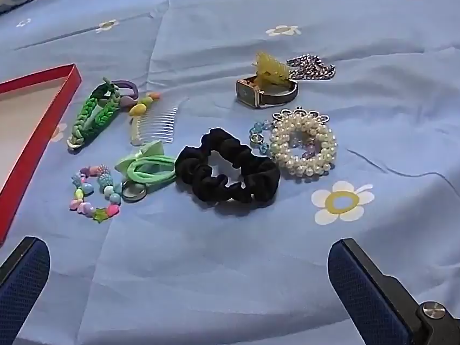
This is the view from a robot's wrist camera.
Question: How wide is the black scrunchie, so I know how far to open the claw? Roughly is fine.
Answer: About 5 cm

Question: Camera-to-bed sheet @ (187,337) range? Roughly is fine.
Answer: About 17 cm

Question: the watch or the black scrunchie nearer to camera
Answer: The black scrunchie

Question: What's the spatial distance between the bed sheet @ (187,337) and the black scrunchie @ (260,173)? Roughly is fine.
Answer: About 13 cm

